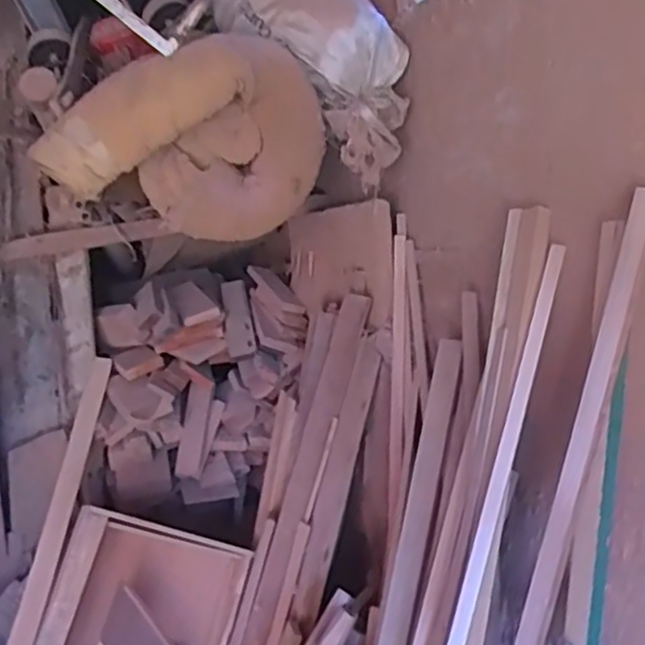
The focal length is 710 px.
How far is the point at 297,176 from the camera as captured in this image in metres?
1.550

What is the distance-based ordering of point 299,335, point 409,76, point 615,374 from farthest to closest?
point 299,335 → point 409,76 → point 615,374

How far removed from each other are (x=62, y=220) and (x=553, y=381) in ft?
4.971

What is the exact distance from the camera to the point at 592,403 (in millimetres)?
1037

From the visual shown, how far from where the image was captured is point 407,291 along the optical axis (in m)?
1.677

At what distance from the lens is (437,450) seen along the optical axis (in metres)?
1.414

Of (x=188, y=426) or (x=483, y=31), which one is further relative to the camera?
(x=188, y=426)

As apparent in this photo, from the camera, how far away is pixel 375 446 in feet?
6.060

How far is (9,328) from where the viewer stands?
80.83 inches

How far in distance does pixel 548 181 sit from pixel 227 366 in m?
1.203

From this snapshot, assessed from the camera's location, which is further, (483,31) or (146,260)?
(146,260)

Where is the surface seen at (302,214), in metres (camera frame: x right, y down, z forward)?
(-0.062, -0.332, 2.180)

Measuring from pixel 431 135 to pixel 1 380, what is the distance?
1399 millimetres

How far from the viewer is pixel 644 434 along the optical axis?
1070mm

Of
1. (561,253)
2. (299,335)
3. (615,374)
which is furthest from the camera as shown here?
(299,335)

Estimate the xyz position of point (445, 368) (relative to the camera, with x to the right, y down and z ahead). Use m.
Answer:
(0.252, 0.094, 1.449)

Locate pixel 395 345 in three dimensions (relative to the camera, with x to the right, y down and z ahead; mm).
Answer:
(173, 55, 1680)

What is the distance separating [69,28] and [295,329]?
114.3cm

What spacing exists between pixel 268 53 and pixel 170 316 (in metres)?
0.904

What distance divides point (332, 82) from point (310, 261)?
64.3cm

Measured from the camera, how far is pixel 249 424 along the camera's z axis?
2.156m

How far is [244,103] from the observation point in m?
1.480

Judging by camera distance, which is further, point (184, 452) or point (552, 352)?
point (184, 452)
